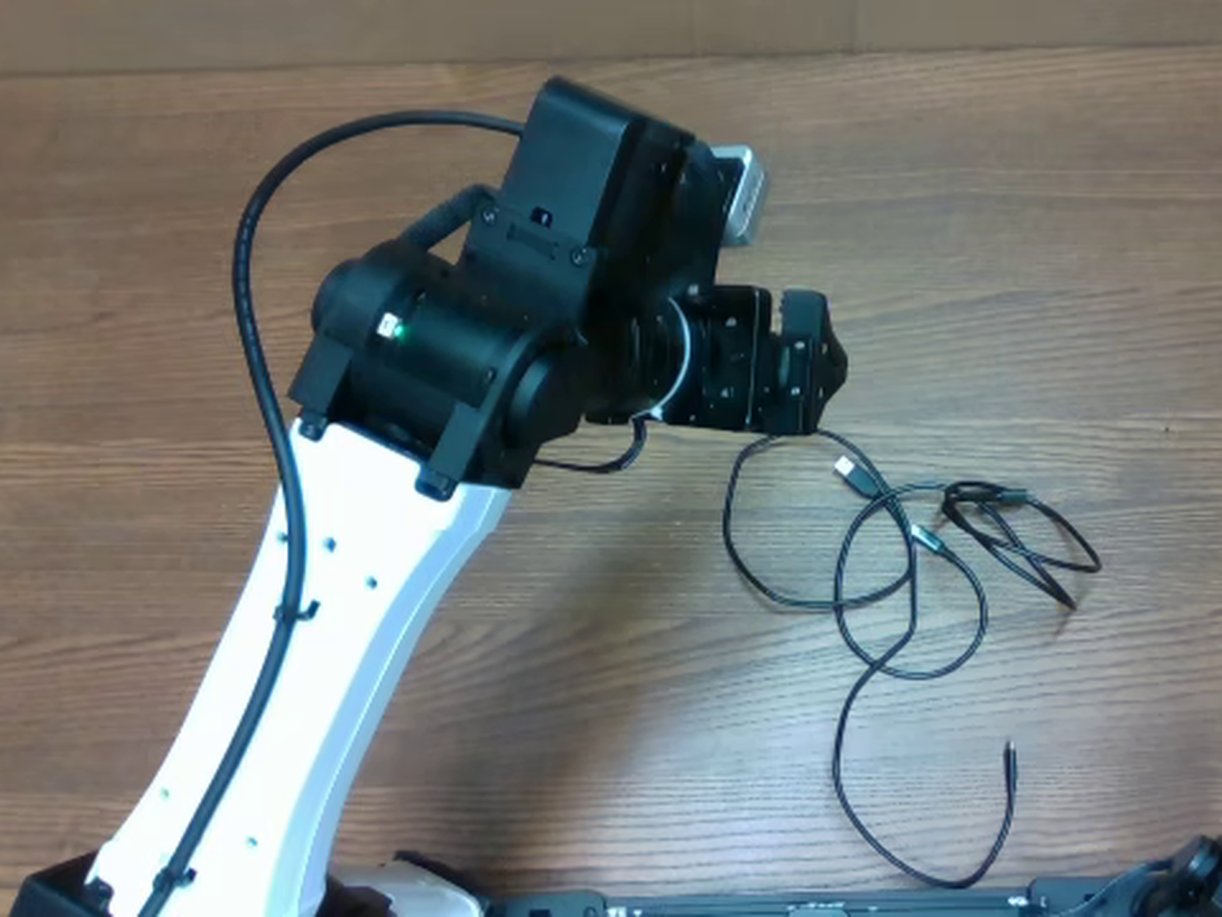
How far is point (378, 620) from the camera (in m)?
0.375
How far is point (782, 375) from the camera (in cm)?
52.9
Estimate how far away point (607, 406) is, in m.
0.489
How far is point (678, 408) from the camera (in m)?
0.530
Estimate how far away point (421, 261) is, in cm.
38.7
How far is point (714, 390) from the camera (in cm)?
52.4
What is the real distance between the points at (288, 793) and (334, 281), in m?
0.169
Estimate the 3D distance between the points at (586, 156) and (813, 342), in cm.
15.2
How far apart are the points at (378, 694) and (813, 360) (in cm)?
23.6
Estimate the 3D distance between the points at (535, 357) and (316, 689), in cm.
12.7
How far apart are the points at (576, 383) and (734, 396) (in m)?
0.122
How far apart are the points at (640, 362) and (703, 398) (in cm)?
5.4
